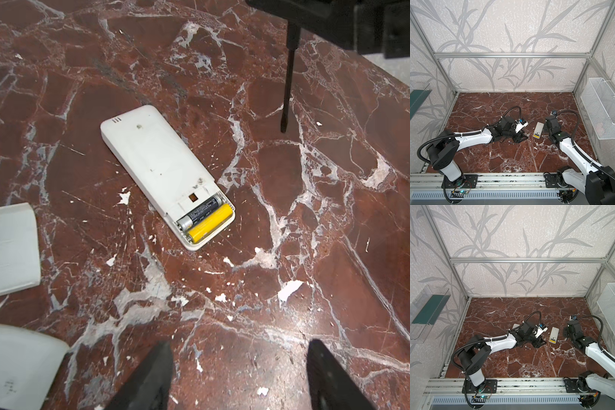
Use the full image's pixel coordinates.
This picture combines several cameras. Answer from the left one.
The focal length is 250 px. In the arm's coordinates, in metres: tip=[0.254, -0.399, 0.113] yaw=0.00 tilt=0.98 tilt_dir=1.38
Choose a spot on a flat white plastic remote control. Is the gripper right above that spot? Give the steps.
Flat white plastic remote control: at (154, 162)
Where the gripper would land: (199, 355)
Offset right in the image ≈ -0.050 m
Offset up in the image ≈ 0.135 m
Image right, in the arm's axes = (cos(yaw), sin(yaw)) = (cos(0.00), sin(0.00)) = (1.000, 0.000)
Image up, in the arm's axes = (-sin(yaw), cos(yaw)) = (0.000, 1.000)
Move = offset right × image right + offset up × image up = -0.050 × (1.000, 0.000) + 0.135 × (0.000, 1.000) = (-0.050, 0.135) m
Goal = tip + move = (0.254, -0.399) + (-0.050, 0.135) = (0.204, -0.264) m
Distance to move = √((-0.050)² + 0.135²) = 0.144 m
Lined up (within 0.02 m)? 0.144 ≥ 0.02, so no
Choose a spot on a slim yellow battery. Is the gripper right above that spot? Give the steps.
Slim yellow battery: at (209, 225)
Where the gripper would land: (199, 355)
Offset right in the image ≈ 0.000 m
Offset up in the image ≈ 0.090 m
Image right, in the arm's axes = (cos(yaw), sin(yaw)) = (cos(0.00), sin(0.00)) = (1.000, 0.000)
Image up, in the arm's axes = (-sin(yaw), cos(yaw)) = (0.000, 1.000)
Move = offset right × image right + offset up × image up = 0.000 × (1.000, 0.000) + 0.090 × (0.000, 1.000) = (0.000, 0.090) m
Goal = tip + move = (0.254, -0.399) + (0.000, 0.090) = (0.254, -0.309) m
Distance to move = √(0.000² + 0.090²) = 0.090 m
Lined up (within 0.02 m)? 0.090 ≥ 0.02, so no
